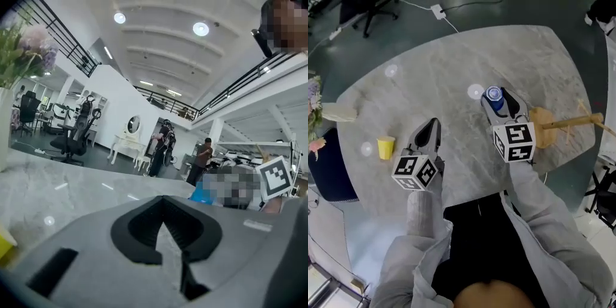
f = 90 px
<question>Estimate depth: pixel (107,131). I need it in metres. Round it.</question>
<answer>3.3</answer>
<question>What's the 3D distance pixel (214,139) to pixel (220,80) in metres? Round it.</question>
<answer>3.7</answer>
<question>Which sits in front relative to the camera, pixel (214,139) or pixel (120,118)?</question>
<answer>pixel (214,139)</answer>
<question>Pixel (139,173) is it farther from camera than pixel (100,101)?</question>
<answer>no</answer>
